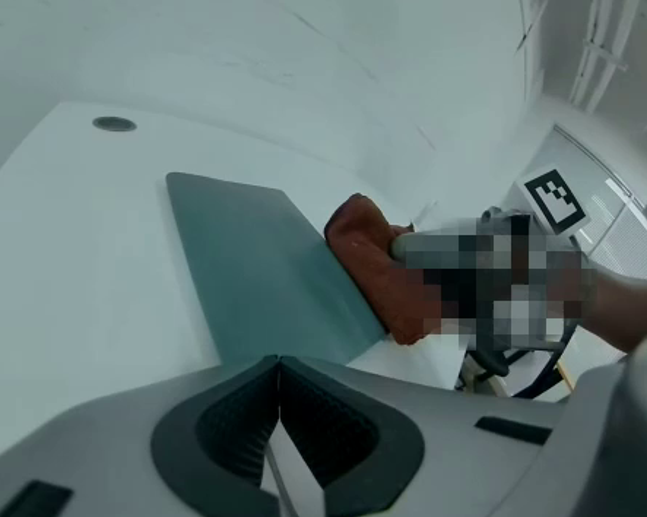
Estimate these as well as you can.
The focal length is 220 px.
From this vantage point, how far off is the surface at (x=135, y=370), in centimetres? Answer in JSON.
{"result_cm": 8.5}

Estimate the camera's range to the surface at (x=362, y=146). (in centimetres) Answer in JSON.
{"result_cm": 83.4}

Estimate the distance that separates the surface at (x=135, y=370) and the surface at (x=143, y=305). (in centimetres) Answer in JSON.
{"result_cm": 4.2}

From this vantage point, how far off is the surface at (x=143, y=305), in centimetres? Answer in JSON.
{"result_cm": 11.0}

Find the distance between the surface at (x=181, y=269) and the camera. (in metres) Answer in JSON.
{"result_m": 0.145}

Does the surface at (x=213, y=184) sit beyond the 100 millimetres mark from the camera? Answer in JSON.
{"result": true}

